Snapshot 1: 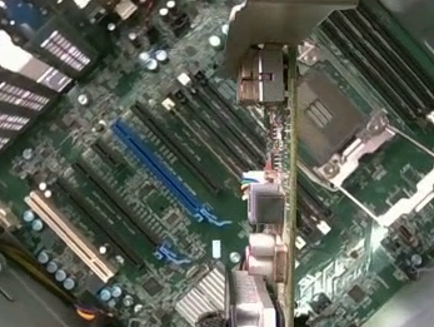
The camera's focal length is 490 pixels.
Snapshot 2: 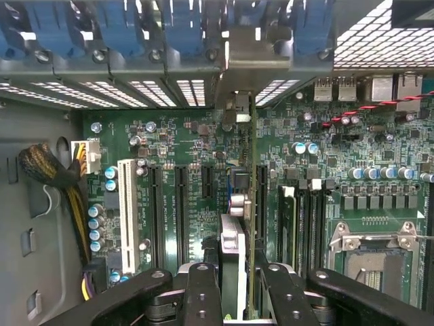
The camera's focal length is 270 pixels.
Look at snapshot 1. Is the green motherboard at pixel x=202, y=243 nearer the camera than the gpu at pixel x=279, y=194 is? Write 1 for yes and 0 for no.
0
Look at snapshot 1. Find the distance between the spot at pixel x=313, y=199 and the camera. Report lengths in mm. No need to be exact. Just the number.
369
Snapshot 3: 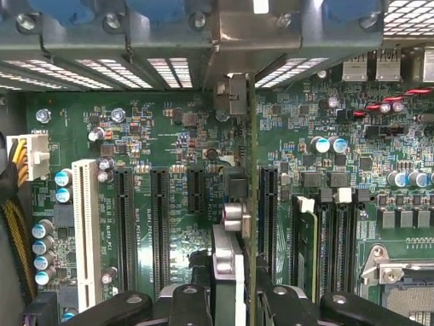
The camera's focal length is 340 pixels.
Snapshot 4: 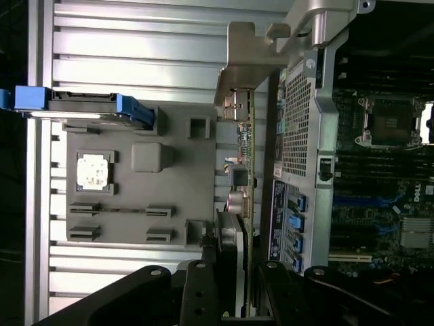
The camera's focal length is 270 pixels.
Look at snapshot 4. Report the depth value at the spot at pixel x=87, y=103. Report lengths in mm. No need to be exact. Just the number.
241
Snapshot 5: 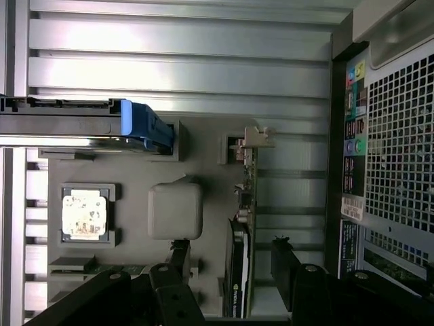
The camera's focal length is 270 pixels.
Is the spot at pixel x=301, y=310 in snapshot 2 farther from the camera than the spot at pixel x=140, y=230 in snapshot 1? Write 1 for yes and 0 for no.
0
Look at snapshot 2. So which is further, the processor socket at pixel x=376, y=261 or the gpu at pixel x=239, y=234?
processor socket
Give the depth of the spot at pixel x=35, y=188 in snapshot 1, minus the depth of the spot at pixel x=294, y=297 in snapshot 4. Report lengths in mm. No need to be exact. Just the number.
289
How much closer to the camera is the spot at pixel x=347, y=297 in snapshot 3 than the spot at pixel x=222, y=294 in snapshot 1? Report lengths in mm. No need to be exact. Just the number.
266
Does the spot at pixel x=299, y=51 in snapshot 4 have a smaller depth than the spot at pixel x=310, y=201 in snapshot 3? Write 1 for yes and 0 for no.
0
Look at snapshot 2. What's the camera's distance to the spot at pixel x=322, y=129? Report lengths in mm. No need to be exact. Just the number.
192
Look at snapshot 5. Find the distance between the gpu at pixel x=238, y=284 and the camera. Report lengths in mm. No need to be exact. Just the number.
207
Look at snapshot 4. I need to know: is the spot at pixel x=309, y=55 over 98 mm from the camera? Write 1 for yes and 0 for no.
1
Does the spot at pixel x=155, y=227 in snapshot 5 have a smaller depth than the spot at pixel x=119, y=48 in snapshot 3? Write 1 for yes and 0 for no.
0
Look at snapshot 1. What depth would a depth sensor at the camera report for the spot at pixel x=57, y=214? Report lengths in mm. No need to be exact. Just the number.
361
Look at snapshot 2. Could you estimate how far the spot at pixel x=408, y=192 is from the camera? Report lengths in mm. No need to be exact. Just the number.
214
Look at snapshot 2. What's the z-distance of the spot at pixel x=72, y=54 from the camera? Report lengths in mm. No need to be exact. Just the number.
91
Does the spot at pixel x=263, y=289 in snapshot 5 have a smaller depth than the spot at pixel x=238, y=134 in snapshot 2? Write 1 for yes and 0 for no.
0
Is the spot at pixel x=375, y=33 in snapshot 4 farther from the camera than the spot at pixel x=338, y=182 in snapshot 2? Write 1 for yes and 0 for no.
1
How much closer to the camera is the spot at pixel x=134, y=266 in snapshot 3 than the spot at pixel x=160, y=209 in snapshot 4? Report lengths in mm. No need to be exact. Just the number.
177
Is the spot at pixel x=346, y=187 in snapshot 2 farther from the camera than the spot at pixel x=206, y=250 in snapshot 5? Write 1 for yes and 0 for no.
0
